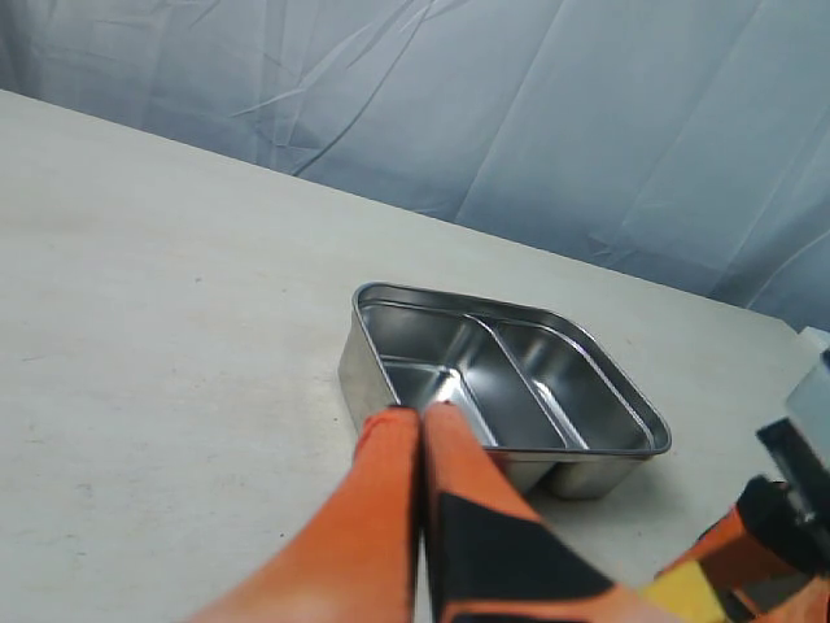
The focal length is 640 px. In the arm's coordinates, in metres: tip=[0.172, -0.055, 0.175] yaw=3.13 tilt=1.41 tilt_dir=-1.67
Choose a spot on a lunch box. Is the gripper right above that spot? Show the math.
Lunch box: at (355, 377)
Spot straight below the gripper: below the image
Gap right in the image ≈ 0.046 m
Gap up in the image ≈ 0.238 m
Image right, in the arm's axes = (cos(yaw), sin(yaw)) = (cos(3.13), sin(3.13)) = (-1.000, 0.012)
Image up, in the arm's axes = (-sin(yaw), cos(yaw)) = (-0.012, -1.000)
Move = gap right × image right + gap up × image up = 0.046 × (-1.000, 0.012) + 0.238 × (-0.012, -1.000) = (-0.049, -0.237) m
New position = tip + move = (0.172, -0.055) + (-0.049, -0.237) = (0.123, -0.292) m
Length of the move = √((-0.049)² + (-0.237)²) = 0.242 m
Lined up (within 0.02 m)? 0.242 ≥ 0.02, so no
